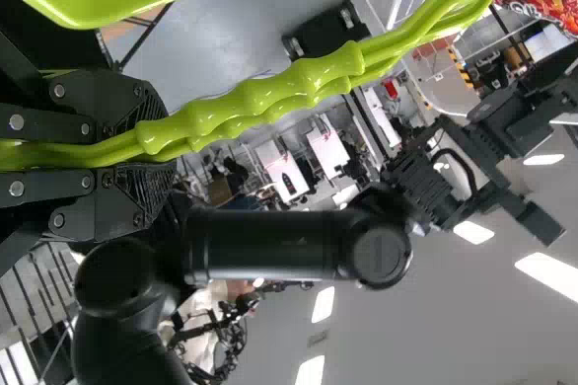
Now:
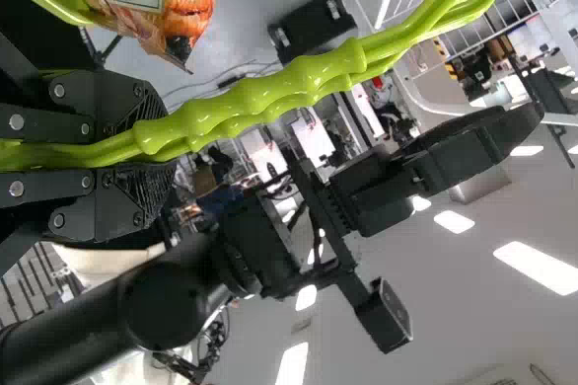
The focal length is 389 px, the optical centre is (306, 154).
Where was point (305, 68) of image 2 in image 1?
moved
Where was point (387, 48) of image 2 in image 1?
moved
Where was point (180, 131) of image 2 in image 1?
moved
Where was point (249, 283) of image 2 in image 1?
moved
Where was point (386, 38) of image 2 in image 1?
moved
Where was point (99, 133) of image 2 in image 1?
on the gripper
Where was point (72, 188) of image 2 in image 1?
on the gripper
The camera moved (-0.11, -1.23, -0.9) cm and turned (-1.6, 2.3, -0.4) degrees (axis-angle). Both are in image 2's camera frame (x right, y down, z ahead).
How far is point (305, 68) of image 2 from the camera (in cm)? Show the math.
In image 1: it moved, so can't triangulate
Depth ≈ 14.4 cm
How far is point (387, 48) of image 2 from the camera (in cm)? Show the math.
In image 1: it moved, so can't triangulate
Depth ≈ 15.1 cm
